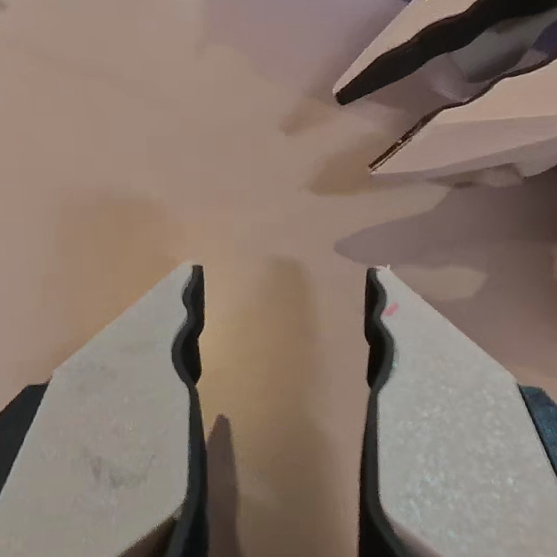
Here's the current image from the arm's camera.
**Give me the depth of the surface at [335, 33].**
It's 0.301 meters away.

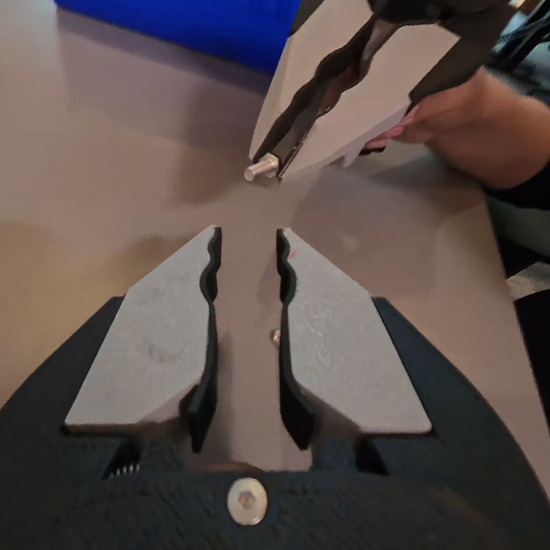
**Give me the depth of the surface at [490, 37].**
It's 0.157 meters away.

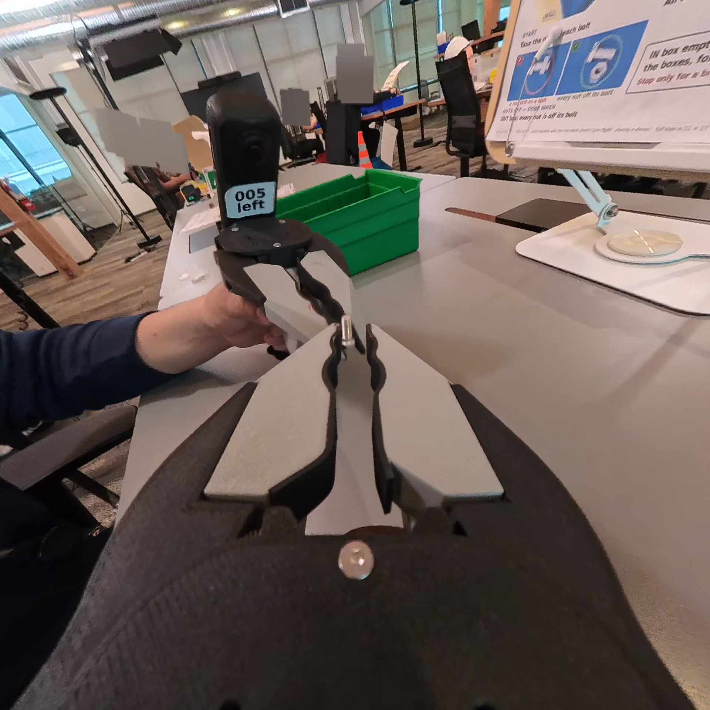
**Give me the depth of the surface at [617, 347].**
It's 0.251 meters away.

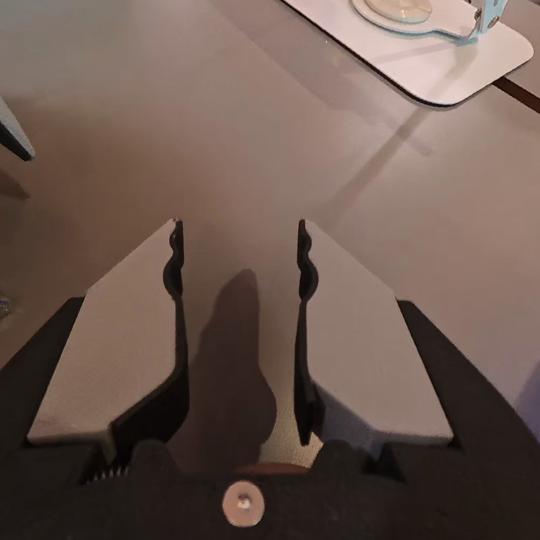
**Give me the depth of the surface at [136, 191].**
It's 0.199 meters away.

